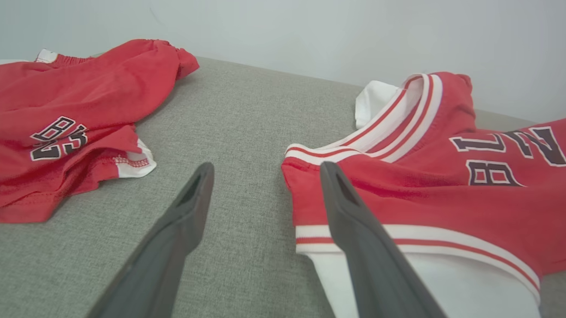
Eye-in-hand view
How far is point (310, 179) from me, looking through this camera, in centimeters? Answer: 18.2
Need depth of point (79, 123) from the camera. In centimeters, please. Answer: 19.3
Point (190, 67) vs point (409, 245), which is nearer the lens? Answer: point (409, 245)
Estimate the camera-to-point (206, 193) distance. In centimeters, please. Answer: 9.2
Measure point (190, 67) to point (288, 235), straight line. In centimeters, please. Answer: 23.3
